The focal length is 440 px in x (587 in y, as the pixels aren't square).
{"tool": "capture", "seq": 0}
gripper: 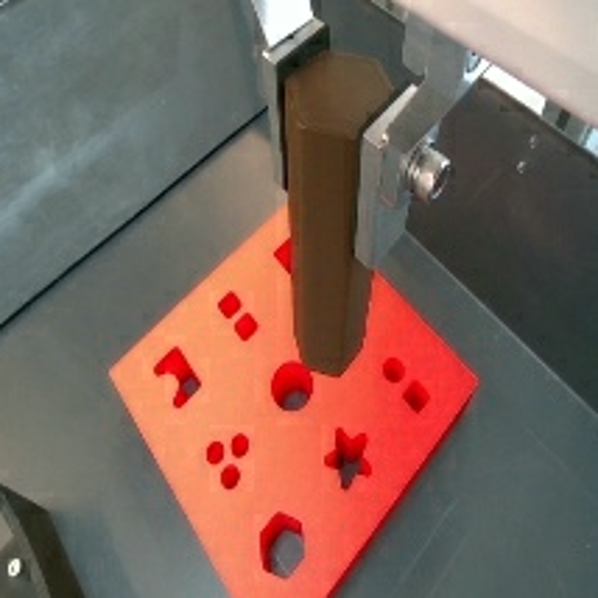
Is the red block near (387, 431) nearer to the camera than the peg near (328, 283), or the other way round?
the peg
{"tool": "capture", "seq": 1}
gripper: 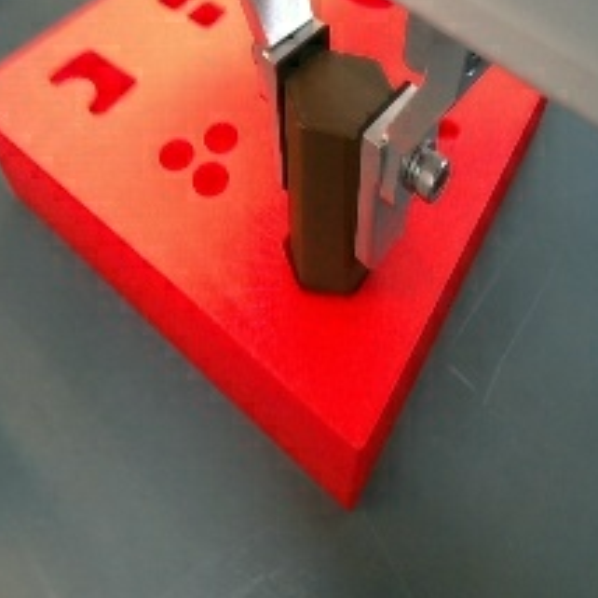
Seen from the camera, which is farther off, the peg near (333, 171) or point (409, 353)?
point (409, 353)
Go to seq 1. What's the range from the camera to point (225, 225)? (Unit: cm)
approximately 17.7 cm
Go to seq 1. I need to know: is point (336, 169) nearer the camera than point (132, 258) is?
yes
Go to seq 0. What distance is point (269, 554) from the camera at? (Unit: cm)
approximately 35.2 cm
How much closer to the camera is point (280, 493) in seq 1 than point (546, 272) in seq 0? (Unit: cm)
18.6 cm
